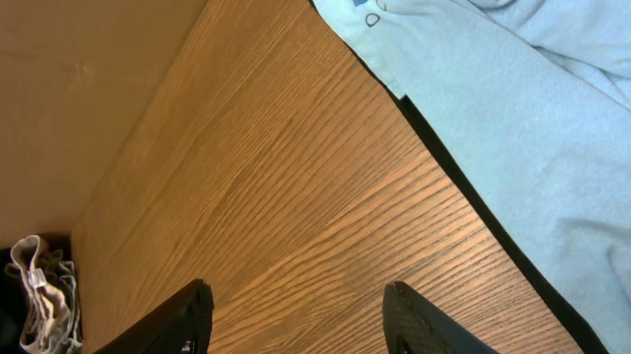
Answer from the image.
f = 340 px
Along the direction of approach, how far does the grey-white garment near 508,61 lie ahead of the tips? 15.9 cm more.
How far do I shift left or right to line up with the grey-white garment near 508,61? 13.8 cm to the right or so.
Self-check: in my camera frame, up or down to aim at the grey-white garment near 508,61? Head up to aim at the grey-white garment near 508,61.
